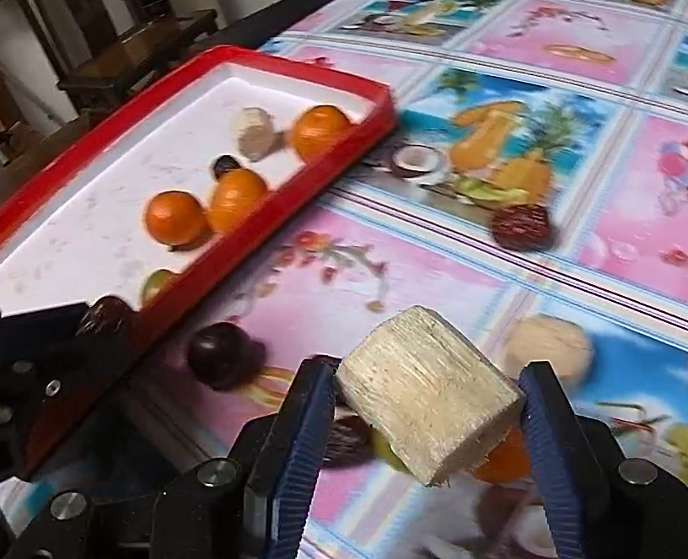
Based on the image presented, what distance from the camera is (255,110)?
1.000ft

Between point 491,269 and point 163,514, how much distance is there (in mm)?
184

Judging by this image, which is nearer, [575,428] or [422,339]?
[575,428]

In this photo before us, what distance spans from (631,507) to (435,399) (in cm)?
4.6

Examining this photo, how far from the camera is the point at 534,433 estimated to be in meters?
0.098

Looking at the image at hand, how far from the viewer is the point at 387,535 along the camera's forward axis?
164 millimetres

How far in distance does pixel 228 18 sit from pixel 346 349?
219.7 centimetres

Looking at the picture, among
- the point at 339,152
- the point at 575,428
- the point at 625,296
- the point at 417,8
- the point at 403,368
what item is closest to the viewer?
the point at 575,428

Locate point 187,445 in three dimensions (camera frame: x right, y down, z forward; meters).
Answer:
(-0.068, 0.071, 0.208)

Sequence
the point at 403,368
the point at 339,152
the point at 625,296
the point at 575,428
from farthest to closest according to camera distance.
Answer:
the point at 339,152 > the point at 625,296 > the point at 403,368 > the point at 575,428

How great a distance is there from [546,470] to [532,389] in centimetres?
2.0

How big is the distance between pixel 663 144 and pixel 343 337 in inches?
7.94

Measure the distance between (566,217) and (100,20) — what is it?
1.733 meters

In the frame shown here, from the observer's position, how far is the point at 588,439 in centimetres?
8.2

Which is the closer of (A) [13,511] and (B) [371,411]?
(B) [371,411]

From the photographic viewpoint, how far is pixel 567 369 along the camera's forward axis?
0.163 metres

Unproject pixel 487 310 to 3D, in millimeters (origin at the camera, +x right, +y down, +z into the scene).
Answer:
(60, 13, 211)

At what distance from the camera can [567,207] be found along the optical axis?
0.765 ft

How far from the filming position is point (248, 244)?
252mm

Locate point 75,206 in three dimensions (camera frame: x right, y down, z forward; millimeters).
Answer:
(-203, -50, 349)

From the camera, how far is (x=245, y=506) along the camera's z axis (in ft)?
0.248

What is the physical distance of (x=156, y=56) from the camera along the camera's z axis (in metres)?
1.360

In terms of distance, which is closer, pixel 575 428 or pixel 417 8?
pixel 575 428
